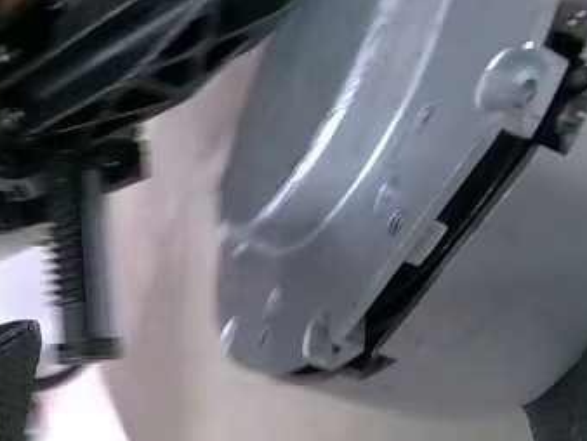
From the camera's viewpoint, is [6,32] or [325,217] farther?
[6,32]

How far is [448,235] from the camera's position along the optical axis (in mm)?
73

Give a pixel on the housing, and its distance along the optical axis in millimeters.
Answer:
(534, 275), 78 millimeters

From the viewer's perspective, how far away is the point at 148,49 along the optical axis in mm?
109

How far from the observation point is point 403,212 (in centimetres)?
7.3

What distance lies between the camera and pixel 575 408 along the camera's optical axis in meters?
0.08

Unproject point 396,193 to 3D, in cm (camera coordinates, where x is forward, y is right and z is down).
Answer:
(7.5, 1.1, -0.3)

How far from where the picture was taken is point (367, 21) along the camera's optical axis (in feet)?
0.30

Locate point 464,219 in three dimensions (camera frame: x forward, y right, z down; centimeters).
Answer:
(7.2, 1.7, 0.0)

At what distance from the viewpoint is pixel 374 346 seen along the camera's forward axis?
0.08 metres

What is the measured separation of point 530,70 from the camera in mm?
67

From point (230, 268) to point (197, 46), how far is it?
0.04m

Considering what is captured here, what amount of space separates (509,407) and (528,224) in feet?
0.09

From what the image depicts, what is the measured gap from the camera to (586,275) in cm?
7.9

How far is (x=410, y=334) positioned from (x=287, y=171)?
2.8cm

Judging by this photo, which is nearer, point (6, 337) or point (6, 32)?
point (6, 337)
